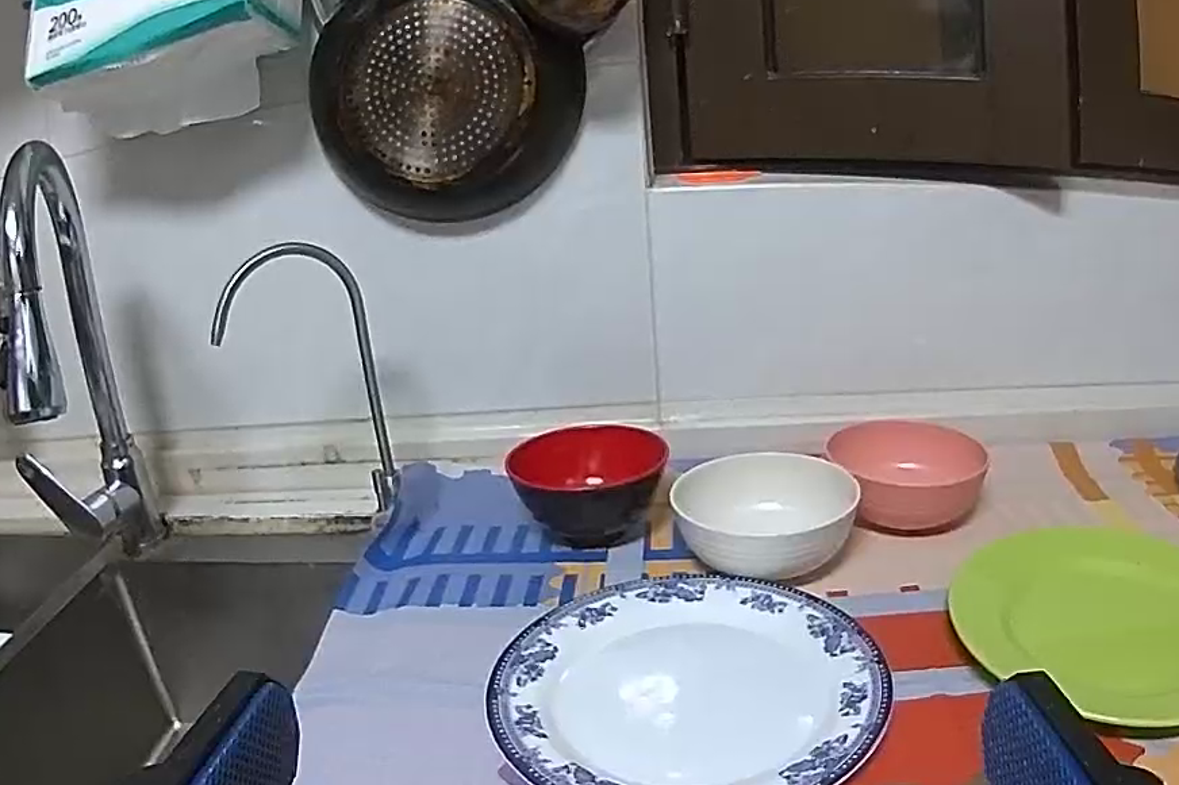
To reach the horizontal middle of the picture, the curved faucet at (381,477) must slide right.
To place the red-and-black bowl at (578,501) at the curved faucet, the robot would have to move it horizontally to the left in the image.
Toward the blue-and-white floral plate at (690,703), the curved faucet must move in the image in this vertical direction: down.
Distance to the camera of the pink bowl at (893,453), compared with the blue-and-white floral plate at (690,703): farther.
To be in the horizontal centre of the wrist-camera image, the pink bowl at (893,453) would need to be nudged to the left.
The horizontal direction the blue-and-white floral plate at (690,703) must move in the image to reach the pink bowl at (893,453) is right.
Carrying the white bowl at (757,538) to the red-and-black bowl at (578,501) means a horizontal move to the left in the frame.
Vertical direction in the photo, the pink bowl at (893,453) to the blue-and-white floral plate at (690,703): down.
